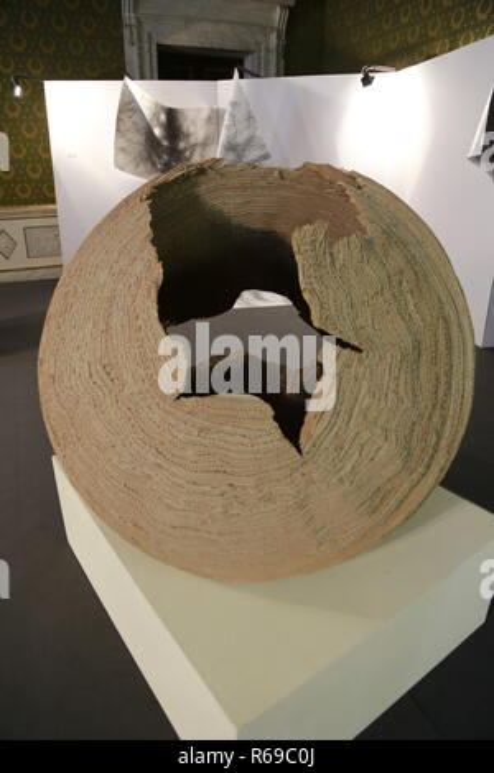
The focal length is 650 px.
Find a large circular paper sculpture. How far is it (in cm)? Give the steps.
Position in the image: (234, 439)
Edge pixels: (56, 449), (458, 288)
Size in the image = sqrt((458 - 56)**2 + (449 - 288)**2) = 433 px
Real size ~ 85.0 cm
Depth = focal length * real size / size in the image = 650 * 85.0 / 433 = 127.6 cm
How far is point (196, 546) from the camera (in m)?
1.273
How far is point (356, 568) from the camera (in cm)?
142.5
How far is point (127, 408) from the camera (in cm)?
125.0
